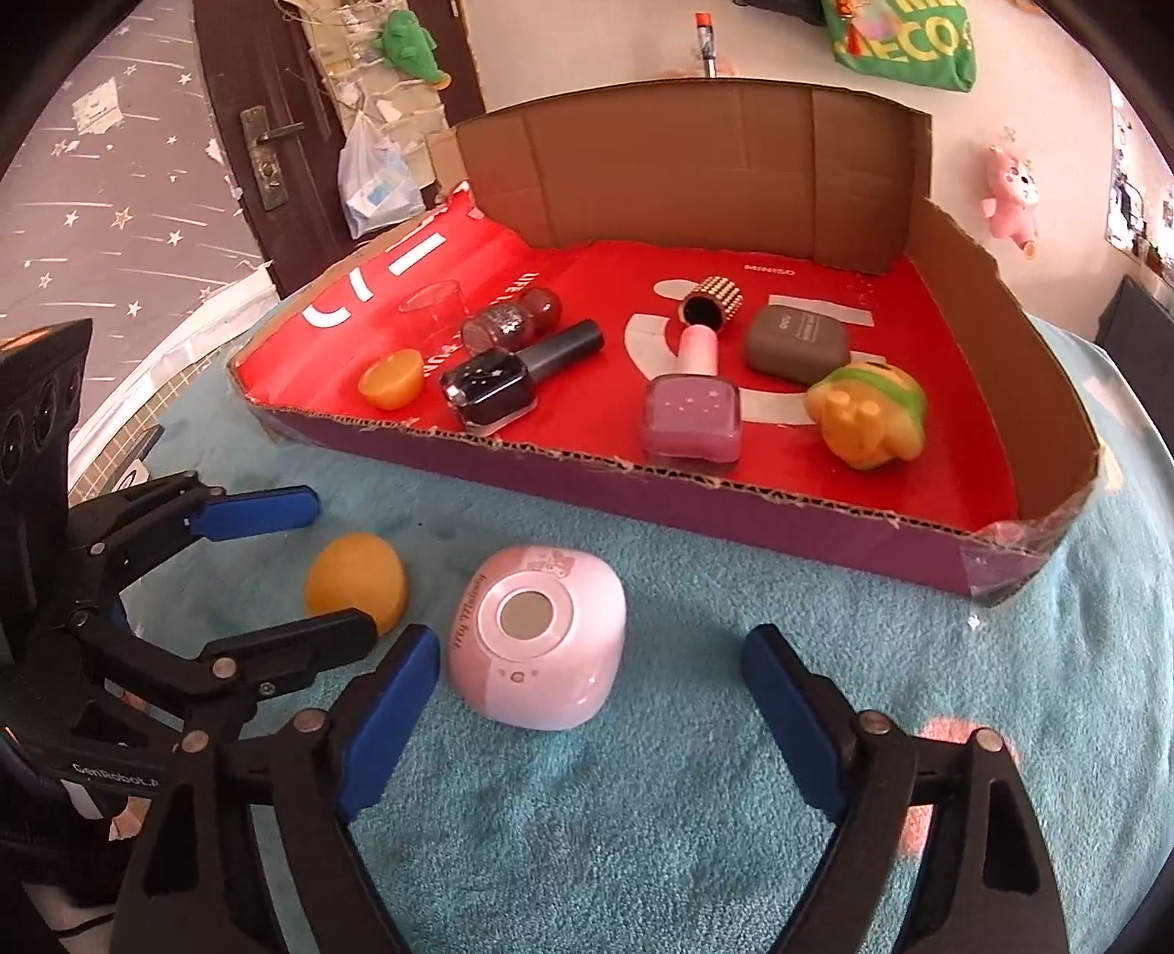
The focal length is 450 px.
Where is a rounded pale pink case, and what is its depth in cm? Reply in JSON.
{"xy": [552, 677], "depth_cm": 10.0}
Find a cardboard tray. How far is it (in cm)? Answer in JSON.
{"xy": [789, 170], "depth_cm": 21.3}
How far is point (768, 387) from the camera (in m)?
0.178
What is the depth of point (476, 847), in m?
0.091
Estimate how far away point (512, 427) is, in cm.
18.7
